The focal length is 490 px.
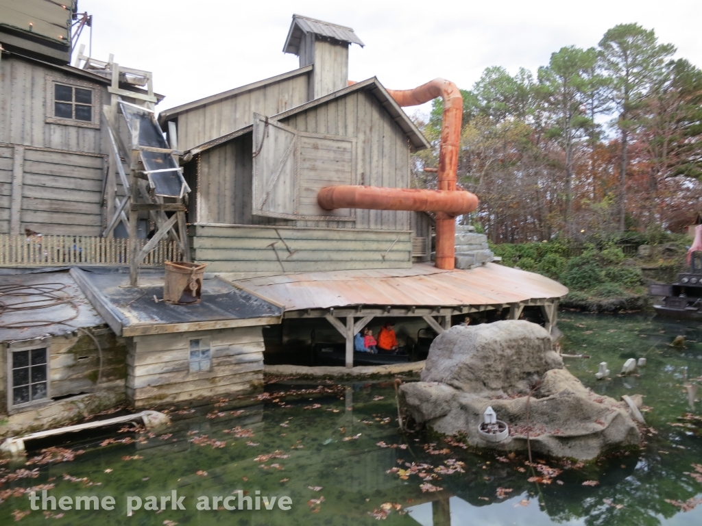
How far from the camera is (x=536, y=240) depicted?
125 feet

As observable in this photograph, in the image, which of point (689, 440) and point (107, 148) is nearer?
point (689, 440)

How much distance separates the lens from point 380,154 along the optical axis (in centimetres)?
1639

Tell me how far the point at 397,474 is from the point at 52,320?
21.5 feet

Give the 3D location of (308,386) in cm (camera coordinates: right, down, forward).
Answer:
(-100, 288, 1144)

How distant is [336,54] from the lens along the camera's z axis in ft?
56.9

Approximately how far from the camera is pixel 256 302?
11.2 meters

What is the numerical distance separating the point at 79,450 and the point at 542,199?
108 feet

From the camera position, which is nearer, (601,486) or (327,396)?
(601,486)

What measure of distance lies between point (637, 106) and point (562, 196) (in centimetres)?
663

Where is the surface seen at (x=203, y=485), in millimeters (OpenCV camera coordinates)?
(-1938, 2927, 6445)

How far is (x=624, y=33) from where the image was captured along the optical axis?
30.5 m

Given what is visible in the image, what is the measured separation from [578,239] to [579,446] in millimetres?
24887

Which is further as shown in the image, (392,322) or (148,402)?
(392,322)

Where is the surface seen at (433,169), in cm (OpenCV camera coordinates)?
(301, -341, 1791)

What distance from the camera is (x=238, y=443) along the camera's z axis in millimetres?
7895

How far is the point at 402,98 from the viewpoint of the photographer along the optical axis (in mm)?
18844

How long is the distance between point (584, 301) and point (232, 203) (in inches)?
737

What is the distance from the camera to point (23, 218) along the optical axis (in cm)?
1270

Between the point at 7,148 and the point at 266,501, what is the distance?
11.5 metres

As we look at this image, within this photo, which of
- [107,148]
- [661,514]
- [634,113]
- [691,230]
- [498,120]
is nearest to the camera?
[661,514]

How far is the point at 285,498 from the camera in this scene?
6180mm

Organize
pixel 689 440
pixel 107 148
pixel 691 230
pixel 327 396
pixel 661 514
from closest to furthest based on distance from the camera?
pixel 661 514 < pixel 689 440 < pixel 327 396 < pixel 107 148 < pixel 691 230
